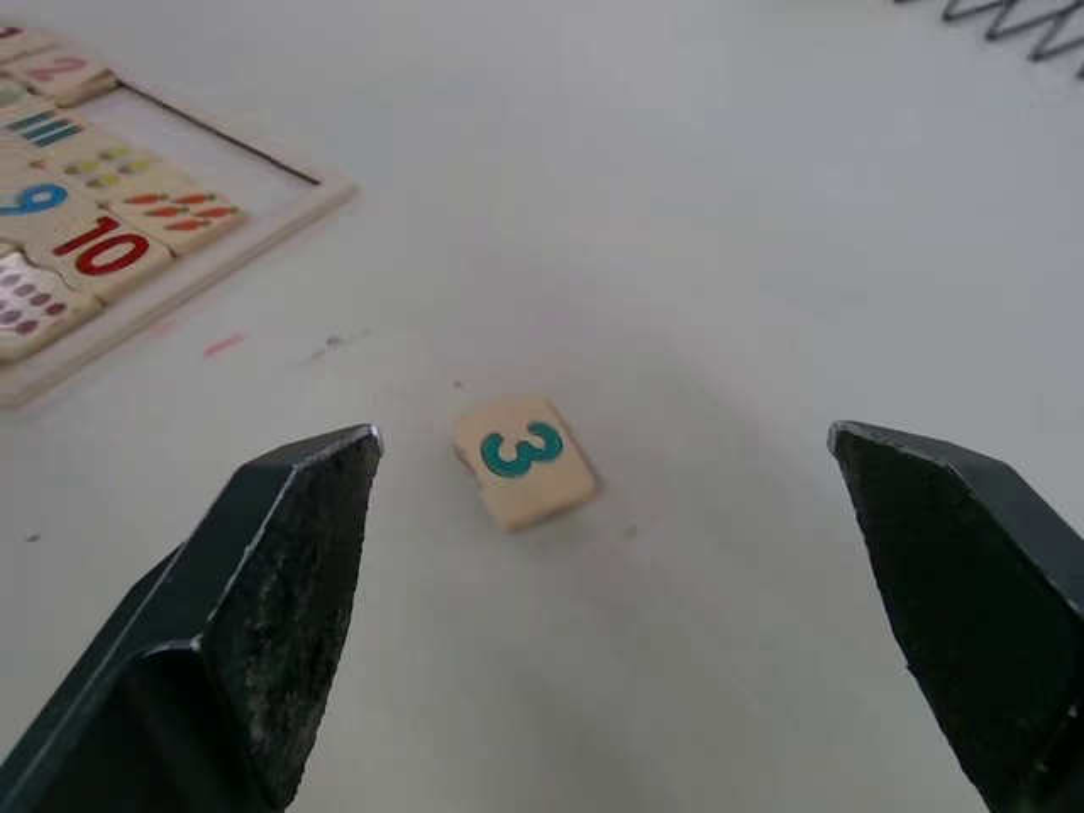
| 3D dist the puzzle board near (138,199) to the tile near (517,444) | 16 centimeters. |
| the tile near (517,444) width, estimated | 3 centimeters. |
